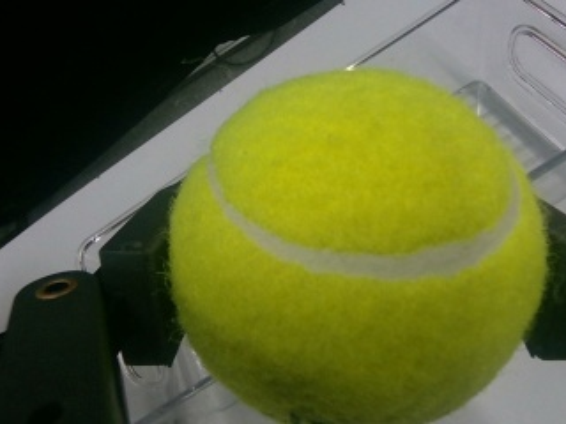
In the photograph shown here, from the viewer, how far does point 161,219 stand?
0.083 meters

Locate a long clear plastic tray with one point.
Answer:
[556, 83]

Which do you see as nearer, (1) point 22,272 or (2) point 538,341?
(2) point 538,341

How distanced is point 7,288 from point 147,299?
0.317m

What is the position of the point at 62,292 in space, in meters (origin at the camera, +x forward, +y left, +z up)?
(0.072, 0.039, -0.014)

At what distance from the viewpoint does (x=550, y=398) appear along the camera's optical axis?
169mm

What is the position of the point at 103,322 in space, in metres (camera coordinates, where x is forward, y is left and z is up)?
(0.065, 0.029, -0.018)

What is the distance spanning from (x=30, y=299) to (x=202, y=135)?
25.7cm

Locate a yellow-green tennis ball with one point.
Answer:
[358, 253]

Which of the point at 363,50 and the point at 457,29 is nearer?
the point at 457,29

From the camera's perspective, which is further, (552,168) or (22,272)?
(22,272)

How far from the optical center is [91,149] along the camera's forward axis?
121.8 centimetres

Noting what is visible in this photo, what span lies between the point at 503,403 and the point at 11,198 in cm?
140.0

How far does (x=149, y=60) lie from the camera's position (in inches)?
44.26

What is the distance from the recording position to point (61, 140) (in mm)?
1150

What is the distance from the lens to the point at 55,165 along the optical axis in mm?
1202

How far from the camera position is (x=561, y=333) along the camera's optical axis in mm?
72

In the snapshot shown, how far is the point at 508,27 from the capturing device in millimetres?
210

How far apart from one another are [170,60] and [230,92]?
3.122 feet
